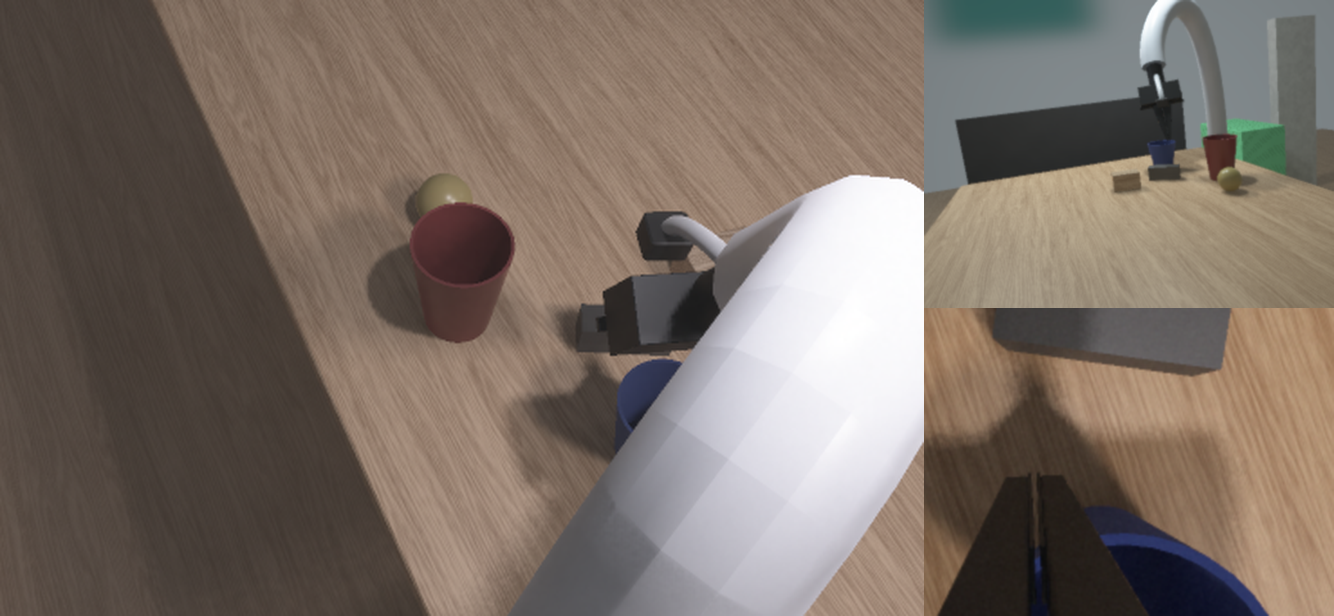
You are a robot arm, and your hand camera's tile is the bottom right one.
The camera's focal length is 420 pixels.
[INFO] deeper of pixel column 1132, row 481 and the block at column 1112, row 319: pixel column 1132, row 481
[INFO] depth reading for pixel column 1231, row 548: 8 inches
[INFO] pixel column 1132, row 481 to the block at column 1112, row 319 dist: 3 inches
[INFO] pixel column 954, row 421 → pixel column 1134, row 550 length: 4 inches
